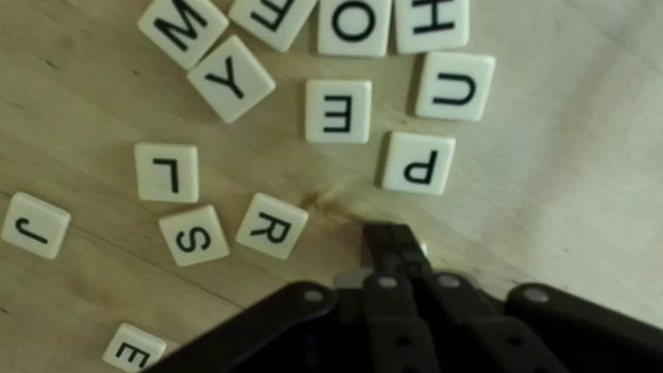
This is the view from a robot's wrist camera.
depth from camera for the surface at 46,291
Roughly is fine.
7 inches
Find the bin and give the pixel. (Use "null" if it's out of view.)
null
Find the distance between the surface at 602,220 and the surface at 172,196. Roughly is fine.
5 inches
Is a wooden table in the frame? True or false?
true
